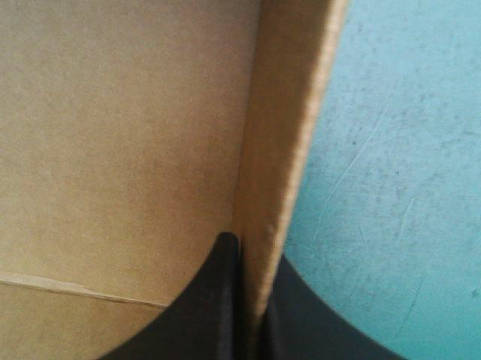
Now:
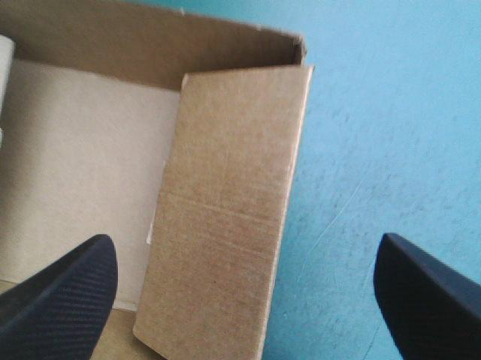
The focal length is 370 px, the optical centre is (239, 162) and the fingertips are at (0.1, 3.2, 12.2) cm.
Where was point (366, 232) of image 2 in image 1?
[397, 170]
